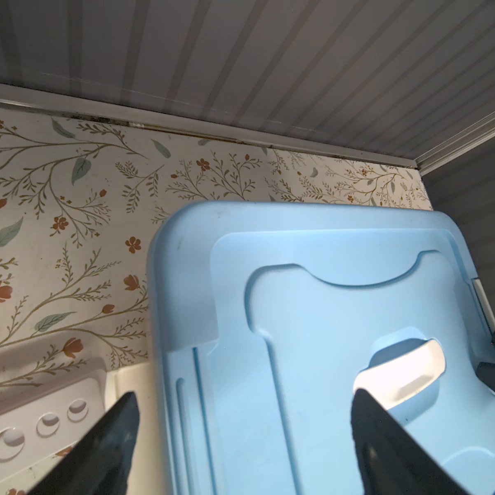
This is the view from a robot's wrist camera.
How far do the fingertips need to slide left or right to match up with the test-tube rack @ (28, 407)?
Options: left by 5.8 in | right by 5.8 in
left by 5.8 in
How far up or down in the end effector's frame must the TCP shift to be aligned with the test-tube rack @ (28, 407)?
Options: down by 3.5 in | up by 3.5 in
down by 3.5 in
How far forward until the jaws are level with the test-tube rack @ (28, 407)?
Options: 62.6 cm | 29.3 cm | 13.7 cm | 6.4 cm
6.4 cm
